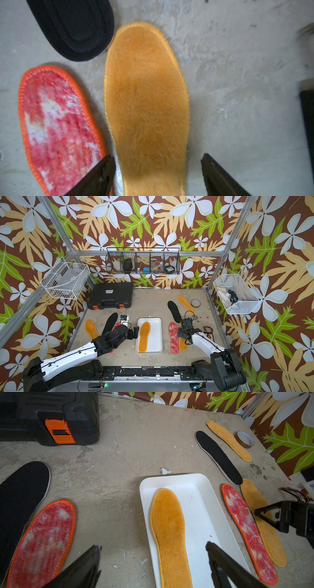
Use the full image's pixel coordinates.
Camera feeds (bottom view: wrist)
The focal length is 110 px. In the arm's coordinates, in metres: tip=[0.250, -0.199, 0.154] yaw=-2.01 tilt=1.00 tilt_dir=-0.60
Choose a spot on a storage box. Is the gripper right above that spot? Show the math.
Storage box: pixel (200, 511)
Going straight down, the gripper lands at: (138, 552)
Gap right in the picture: about 0.156 m
Gap up in the picture: about 0.089 m
Picture right, in the arm's axes = (cos(yaw), sin(yaw)) = (cos(-2.01), sin(-2.01)) = (-0.425, -0.905)
Picture up, in the arm's axes = (-sin(yaw), cos(yaw)) = (0.905, -0.425)
Move = gap right * picture right + gap up * picture up = 0.156 * (-0.425, -0.905) + 0.089 * (0.905, -0.425) = (0.014, -0.179) m
Goal = tip + move = (0.250, -0.199) + (0.014, -0.179) = (0.264, -0.378) m
Length of the move = sqrt(0.014^2 + (-0.179)^2) = 0.180 m
Lined up (within 0.02 m)? 0.180 >= 0.02, so no
